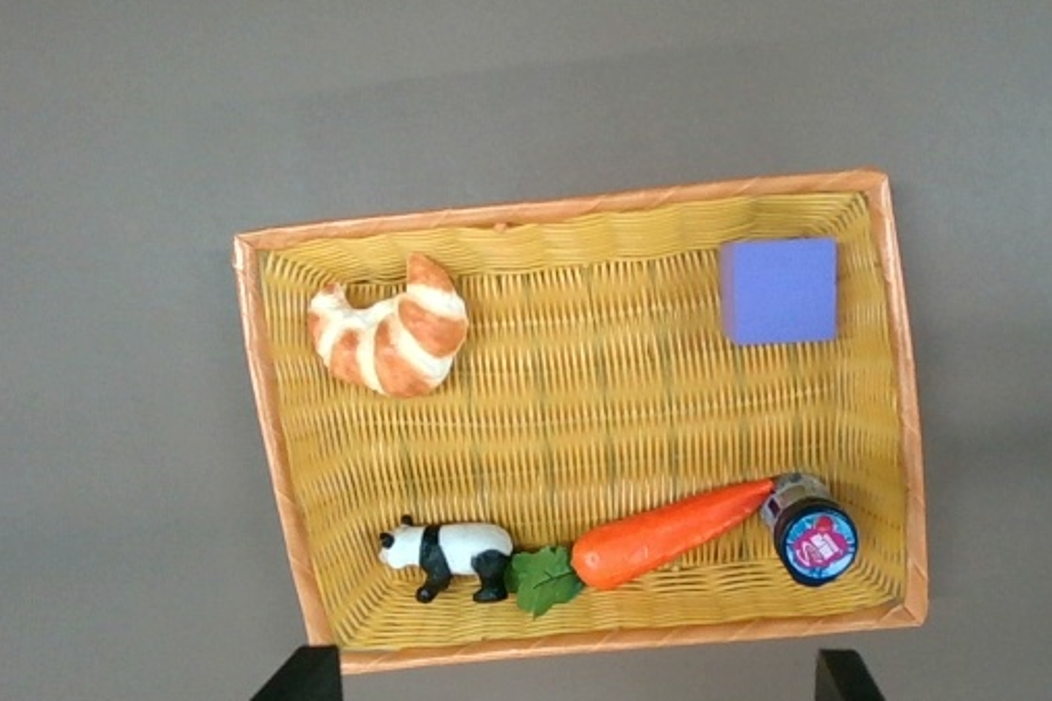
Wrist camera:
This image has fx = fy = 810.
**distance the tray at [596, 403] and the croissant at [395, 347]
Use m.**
Somewhere around 0.138 m.

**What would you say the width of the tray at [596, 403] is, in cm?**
Just about 27.8 cm.

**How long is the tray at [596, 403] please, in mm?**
It's about 395 mm long.

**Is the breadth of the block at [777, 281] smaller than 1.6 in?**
no

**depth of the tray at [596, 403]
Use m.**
I'd estimate 0.549 m.

